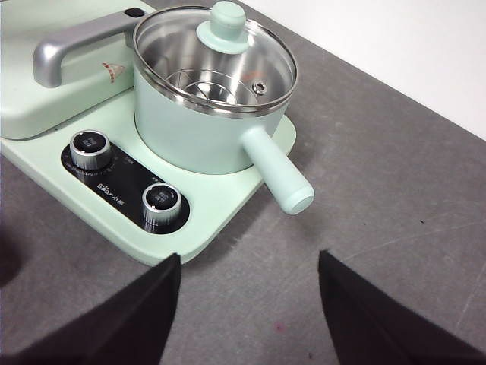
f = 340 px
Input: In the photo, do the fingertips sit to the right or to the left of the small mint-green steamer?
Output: Right.
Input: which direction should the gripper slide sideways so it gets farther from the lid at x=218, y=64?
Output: Right.
